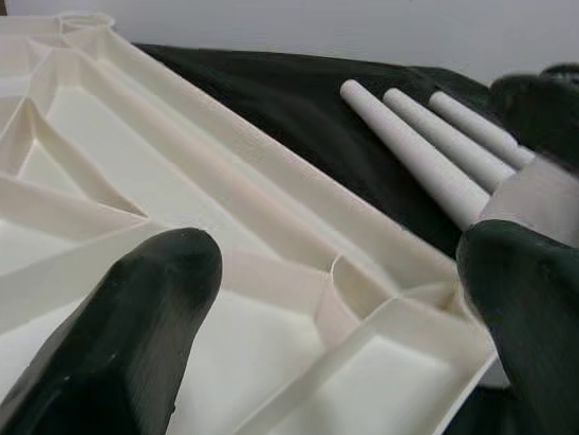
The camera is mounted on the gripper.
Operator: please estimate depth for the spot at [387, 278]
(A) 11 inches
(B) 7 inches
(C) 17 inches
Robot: A
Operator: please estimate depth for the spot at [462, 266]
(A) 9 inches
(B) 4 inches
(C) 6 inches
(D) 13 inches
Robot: B
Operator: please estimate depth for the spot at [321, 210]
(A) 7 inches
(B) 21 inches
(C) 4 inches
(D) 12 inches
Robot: D
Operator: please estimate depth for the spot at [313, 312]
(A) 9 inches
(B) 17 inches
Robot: A
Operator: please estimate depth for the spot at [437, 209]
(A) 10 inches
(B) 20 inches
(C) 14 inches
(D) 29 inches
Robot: C
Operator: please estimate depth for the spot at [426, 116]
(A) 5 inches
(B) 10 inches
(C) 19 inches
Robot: C
